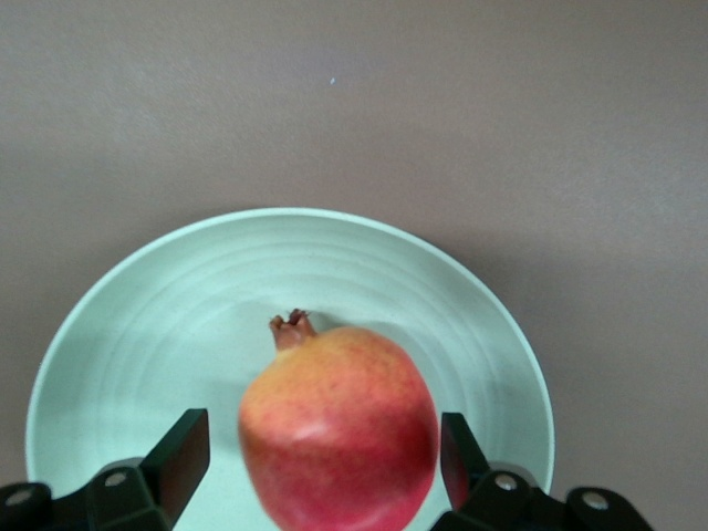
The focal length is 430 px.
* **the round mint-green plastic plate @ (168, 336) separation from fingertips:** 8cm
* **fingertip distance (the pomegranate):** 3cm
